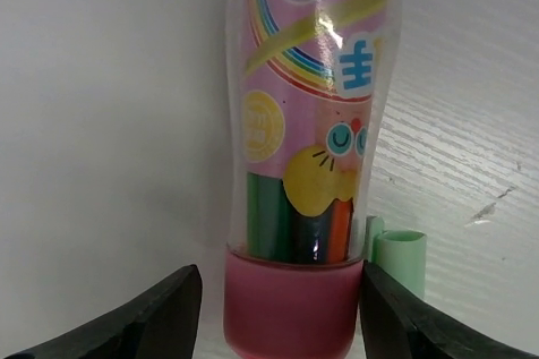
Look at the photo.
Camera-to-pink marker tube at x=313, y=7 range? (Unit: cm) Answer: The depth is 10.7 cm.
Verify: TCP axis passes within 4 cm of the pink marker tube. Answer: no
